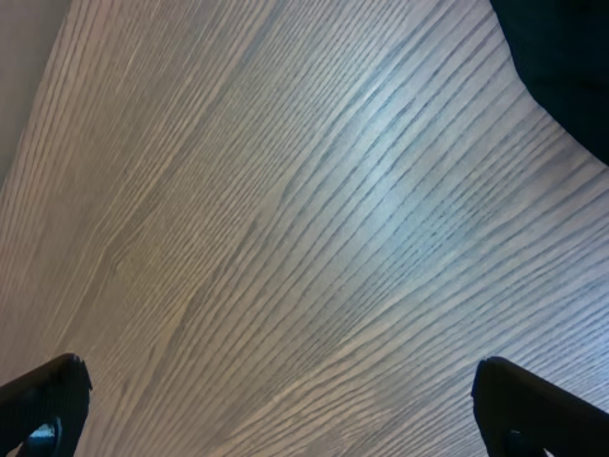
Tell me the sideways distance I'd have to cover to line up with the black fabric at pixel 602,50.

Best guess: 17.0 centimetres right.

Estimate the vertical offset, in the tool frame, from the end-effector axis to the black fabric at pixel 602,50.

It's 6.7 centimetres up.

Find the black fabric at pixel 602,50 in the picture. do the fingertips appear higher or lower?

In the picture, the fingertips appear lower than the black fabric at pixel 602,50.

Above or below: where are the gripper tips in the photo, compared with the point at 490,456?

In the photo, the gripper tips are above the point at 490,456.

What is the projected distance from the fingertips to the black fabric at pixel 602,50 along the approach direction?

16.5 centimetres or so.

